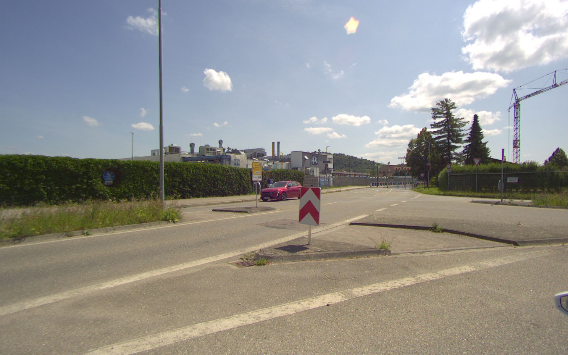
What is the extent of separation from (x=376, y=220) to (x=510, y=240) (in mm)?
3348

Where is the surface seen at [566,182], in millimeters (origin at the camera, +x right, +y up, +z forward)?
(21321, -171, 22189)

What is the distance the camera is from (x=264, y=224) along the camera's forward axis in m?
8.97

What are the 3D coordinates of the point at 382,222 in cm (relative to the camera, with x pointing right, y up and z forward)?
(297, -128, 898)

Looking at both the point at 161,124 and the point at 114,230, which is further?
the point at 161,124

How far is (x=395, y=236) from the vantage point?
7227mm

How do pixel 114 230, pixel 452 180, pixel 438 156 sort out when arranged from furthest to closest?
pixel 438 156 → pixel 452 180 → pixel 114 230

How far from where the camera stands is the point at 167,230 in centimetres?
785

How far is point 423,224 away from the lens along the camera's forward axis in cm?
831

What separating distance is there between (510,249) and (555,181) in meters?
23.3

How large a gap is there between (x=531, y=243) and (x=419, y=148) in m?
61.1

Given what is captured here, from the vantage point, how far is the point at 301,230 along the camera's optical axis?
813 centimetres

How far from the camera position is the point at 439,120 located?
65.4 m

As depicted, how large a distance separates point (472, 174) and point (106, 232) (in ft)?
101

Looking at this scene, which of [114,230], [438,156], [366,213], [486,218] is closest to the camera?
[114,230]

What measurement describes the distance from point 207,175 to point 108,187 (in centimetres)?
707

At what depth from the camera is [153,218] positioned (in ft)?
29.9

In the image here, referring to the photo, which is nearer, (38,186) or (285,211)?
(285,211)

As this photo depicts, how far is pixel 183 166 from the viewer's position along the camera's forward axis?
20.6 m

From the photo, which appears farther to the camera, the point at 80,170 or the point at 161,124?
the point at 80,170

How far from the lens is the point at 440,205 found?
14460 mm

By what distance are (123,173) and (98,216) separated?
10420 mm

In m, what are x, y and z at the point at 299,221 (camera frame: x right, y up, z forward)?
(0.29, -0.85, 6.23)
